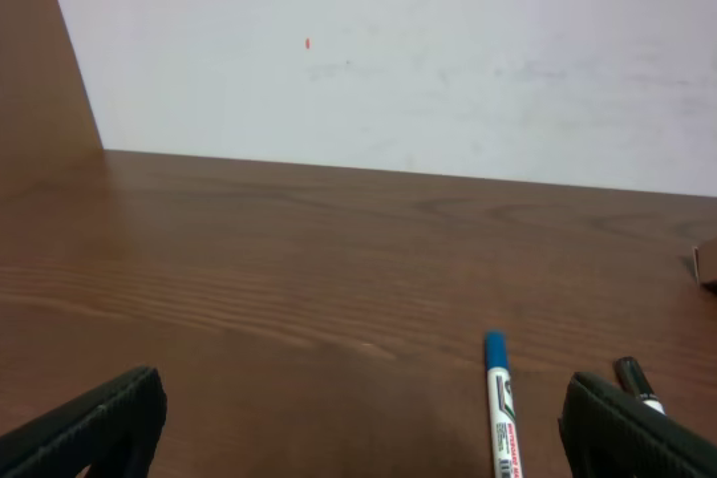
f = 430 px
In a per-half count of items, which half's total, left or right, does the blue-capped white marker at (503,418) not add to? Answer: Left.
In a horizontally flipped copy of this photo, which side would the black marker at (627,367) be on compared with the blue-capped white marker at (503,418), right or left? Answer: Left.
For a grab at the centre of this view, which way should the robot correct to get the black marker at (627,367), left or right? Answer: Right.
